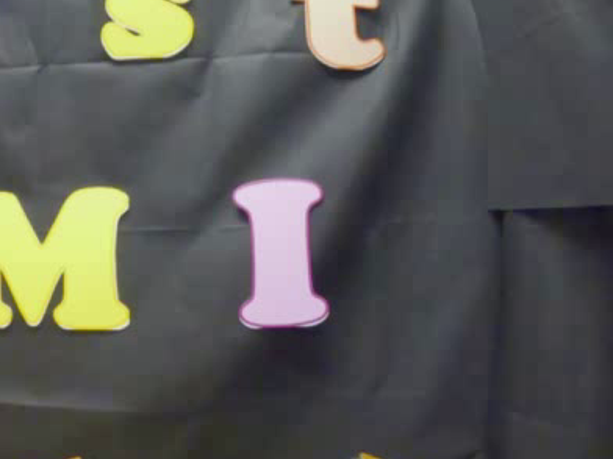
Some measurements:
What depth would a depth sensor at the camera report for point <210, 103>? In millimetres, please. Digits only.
961

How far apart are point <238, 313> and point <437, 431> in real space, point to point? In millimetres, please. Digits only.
508

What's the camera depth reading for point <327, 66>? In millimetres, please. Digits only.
995

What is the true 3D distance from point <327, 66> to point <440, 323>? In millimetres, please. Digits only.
631

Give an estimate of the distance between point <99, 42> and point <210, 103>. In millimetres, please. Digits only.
291

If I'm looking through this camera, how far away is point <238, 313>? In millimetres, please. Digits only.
921

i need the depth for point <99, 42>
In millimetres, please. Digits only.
932

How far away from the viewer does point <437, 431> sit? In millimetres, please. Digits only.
953

